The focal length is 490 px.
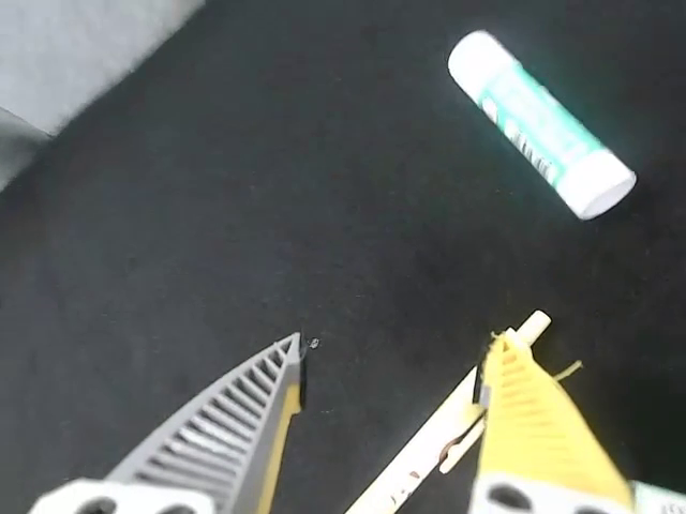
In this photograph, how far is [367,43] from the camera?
9.80 inches

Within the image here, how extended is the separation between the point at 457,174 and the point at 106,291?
0.630 feet

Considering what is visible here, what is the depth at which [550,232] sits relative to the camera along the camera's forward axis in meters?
0.180

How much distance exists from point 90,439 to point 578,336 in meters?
0.222

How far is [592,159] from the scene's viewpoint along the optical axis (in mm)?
163

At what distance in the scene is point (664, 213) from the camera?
167mm

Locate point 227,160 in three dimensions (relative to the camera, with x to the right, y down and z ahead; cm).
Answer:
(-5.5, -4.9, 25.9)

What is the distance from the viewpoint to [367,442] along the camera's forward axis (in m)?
0.184

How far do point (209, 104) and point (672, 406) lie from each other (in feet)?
0.838

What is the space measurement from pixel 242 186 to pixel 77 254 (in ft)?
0.370

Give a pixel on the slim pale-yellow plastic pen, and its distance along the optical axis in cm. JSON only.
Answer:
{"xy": [423, 454], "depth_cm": 17.6}

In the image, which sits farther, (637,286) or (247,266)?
(247,266)

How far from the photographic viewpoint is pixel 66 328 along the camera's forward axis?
0.269m

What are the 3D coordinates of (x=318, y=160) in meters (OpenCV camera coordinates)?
(-0.006, -0.045, 0.235)

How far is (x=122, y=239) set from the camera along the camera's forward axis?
10.70 inches

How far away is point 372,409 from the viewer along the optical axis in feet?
0.611

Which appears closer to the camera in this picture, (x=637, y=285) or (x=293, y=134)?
(x=637, y=285)
